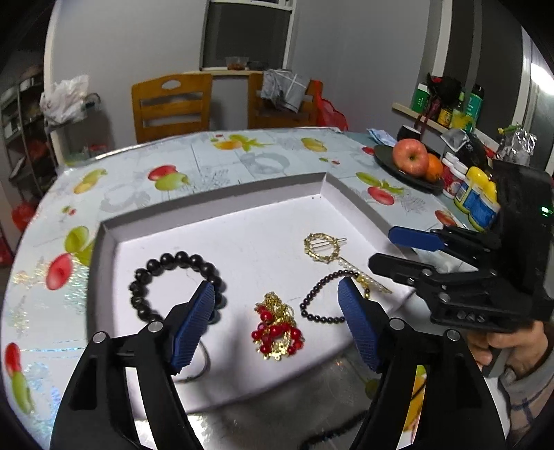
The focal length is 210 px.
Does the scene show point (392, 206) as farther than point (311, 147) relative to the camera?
No

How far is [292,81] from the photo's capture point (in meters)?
0.940

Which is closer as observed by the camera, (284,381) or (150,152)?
(284,381)

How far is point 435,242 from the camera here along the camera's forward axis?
155mm

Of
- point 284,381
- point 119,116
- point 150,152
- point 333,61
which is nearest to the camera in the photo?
point 284,381

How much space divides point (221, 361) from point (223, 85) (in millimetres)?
1245

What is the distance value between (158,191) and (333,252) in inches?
9.89

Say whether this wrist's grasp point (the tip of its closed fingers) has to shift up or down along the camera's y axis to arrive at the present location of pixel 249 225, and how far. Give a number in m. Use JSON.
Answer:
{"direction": "up", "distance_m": 0.039}

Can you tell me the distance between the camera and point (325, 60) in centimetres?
104.2

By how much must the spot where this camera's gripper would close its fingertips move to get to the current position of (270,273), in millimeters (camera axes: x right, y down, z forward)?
(-6, 7, 66)

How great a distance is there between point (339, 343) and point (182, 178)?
0.999 feet

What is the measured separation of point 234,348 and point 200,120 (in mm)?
1055

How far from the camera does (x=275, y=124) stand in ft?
3.527

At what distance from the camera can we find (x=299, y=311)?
0.560 feet

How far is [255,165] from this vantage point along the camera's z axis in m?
0.358

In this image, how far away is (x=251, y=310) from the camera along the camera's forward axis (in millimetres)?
167

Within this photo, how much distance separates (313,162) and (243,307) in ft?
1.028

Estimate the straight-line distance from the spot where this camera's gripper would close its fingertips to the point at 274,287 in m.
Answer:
0.058

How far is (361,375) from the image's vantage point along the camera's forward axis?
0.132 m

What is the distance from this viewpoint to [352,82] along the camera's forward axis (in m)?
1.041

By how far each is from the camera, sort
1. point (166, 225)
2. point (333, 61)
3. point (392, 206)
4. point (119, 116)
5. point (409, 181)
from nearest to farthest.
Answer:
point (166, 225) → point (392, 206) → point (409, 181) → point (119, 116) → point (333, 61)

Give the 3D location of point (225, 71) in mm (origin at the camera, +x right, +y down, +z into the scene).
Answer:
(-277, -845, 897)

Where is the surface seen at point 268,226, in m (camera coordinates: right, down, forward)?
(-0.010, -0.003, 0.243)

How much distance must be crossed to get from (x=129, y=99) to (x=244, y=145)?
93.8 centimetres

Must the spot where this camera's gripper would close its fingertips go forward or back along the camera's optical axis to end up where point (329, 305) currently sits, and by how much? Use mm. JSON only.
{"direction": "forward", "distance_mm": 47}

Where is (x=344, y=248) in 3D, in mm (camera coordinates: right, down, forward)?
(76, 22, 232)
